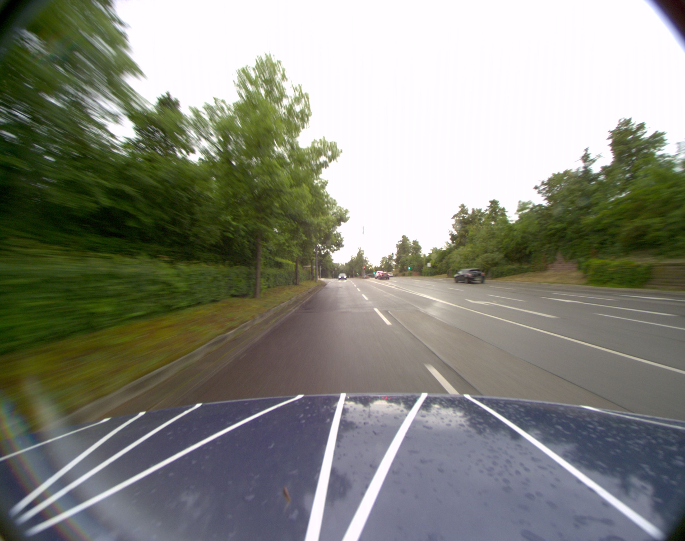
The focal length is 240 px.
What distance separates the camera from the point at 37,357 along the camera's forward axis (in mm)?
3210

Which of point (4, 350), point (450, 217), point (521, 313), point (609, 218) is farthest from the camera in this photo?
point (450, 217)

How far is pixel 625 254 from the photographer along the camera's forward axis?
14.7m

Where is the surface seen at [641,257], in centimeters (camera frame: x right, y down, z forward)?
(1615, -84, 1306)

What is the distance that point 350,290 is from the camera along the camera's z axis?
18965mm

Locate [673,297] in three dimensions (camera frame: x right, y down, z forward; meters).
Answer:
(13.06, 0.97, 9.52)

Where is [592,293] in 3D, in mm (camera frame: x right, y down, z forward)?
(12336, 981, 11954)

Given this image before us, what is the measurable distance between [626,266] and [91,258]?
23.6 meters

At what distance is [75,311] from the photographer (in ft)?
11.8

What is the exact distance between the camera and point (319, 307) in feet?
37.9

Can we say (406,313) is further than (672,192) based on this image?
No

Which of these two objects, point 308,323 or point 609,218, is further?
point 609,218

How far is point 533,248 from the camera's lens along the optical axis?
22.2m

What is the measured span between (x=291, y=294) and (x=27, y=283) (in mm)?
10732

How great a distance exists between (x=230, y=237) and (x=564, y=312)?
54.0ft

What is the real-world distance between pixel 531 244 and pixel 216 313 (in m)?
27.8

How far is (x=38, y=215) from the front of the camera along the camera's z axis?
6.83 meters

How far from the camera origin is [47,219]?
7.18 meters

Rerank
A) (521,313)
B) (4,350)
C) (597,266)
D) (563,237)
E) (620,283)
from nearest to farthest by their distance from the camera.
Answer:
(4,350), (521,313), (620,283), (597,266), (563,237)

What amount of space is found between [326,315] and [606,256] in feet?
58.7

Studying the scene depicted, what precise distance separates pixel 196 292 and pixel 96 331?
2741mm

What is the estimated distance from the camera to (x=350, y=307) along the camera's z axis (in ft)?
34.3

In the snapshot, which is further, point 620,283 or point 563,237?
point 563,237
